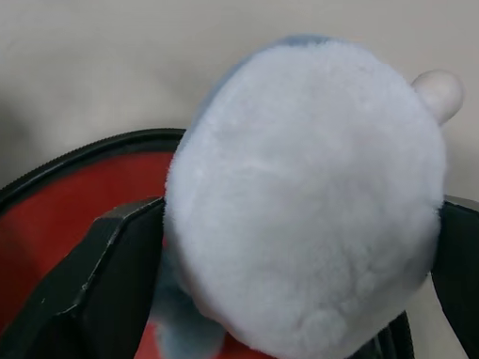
Quick one: is the pale grey-white plush toy under 2.5 centimetres wide? -> no
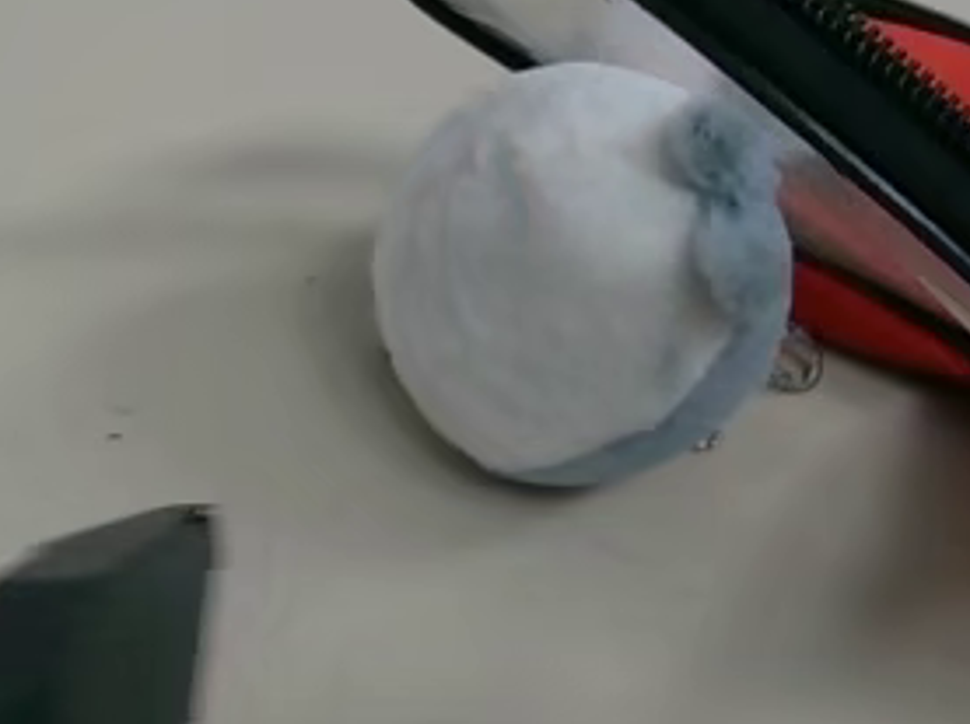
Quick one: is the small pale grey ball under 4 centimetres wide? -> no
